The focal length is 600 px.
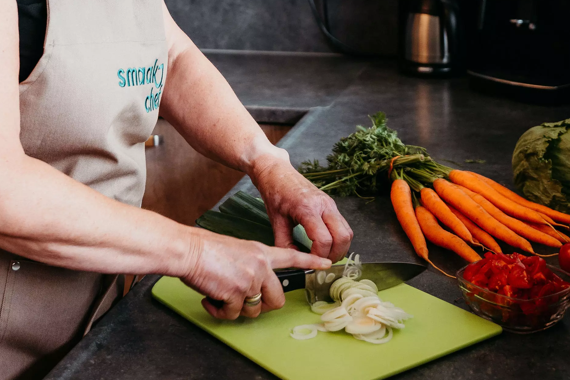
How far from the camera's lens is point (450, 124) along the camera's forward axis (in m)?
1.84

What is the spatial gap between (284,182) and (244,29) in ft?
6.30

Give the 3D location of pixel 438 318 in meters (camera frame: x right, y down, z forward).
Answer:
(0.24, 0.20, 0.92)

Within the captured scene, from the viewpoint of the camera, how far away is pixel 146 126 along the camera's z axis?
1.07 metres

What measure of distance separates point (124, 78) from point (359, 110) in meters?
1.18

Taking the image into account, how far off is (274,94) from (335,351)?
1507 millimetres

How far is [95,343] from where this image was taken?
887 millimetres

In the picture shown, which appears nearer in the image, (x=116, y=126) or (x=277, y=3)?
(x=116, y=126)

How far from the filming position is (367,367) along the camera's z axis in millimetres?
806

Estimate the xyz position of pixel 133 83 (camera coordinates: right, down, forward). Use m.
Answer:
(-0.25, -0.18, 0.99)

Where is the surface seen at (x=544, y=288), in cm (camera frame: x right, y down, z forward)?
(38, 14, 86)

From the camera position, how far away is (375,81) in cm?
239

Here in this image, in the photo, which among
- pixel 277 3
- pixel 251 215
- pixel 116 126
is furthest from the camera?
pixel 277 3

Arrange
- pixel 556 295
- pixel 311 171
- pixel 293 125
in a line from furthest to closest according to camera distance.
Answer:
pixel 293 125, pixel 311 171, pixel 556 295

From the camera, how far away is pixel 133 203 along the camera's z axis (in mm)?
1113

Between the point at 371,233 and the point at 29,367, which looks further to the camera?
the point at 371,233

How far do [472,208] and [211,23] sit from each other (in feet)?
6.65

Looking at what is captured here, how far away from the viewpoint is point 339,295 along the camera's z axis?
0.95m

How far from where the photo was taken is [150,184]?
2146 millimetres

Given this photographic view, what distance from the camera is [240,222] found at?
1171mm

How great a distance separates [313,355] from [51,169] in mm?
429

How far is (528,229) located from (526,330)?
13.0 inches
